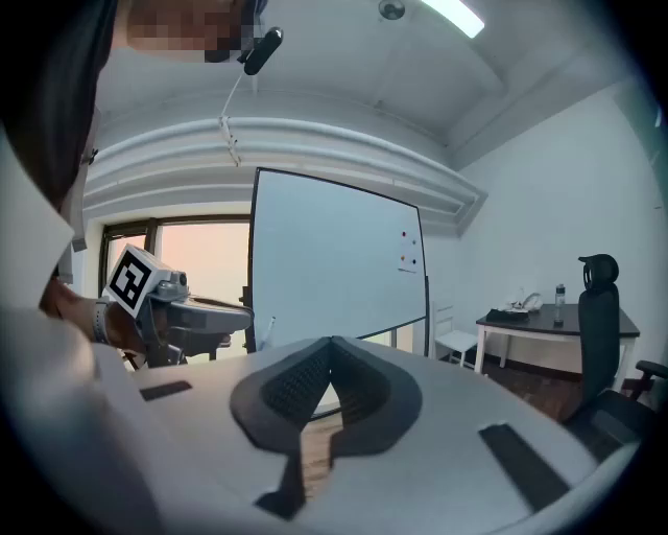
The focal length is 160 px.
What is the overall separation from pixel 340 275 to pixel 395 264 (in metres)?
0.414

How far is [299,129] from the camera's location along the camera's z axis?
0.732 meters

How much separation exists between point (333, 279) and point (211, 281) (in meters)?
1.221

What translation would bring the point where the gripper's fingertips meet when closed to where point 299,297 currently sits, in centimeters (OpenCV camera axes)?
(-15.6, 11.1, 60.0)

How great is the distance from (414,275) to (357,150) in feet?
3.355

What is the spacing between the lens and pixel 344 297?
0.814 m

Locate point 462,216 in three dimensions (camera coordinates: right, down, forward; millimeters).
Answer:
(1741, -608, 1747)

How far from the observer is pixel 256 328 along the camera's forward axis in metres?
0.607

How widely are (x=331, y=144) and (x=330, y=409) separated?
1906 mm

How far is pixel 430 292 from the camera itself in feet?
5.256

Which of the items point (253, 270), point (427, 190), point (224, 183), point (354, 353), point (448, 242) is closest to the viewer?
point (354, 353)

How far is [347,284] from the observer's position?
0.827 m

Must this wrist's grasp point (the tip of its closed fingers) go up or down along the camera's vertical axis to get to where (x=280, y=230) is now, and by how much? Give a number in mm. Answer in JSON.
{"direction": "up", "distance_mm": 197}

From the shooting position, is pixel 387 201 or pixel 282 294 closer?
pixel 282 294

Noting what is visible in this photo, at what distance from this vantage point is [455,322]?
169.6 centimetres

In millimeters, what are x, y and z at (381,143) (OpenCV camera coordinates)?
(313, -784, 882)

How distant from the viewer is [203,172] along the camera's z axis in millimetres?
948

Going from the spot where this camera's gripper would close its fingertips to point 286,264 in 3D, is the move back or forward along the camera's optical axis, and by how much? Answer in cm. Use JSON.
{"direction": "forward", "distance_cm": 58.9}

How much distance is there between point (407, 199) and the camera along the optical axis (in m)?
1.515

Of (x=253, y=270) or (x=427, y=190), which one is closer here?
(x=253, y=270)

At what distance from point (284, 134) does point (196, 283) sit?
4.724 feet

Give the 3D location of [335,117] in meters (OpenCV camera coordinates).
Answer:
(0.013, -1.492, 1.296)

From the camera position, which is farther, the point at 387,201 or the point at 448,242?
the point at 448,242

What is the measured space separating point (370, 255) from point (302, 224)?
428mm

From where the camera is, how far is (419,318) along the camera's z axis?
42.42 inches

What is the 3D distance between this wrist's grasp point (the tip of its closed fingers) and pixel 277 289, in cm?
61.6

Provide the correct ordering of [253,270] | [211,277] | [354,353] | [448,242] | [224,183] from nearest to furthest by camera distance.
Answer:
[354,353] < [253,270] < [224,183] < [211,277] < [448,242]
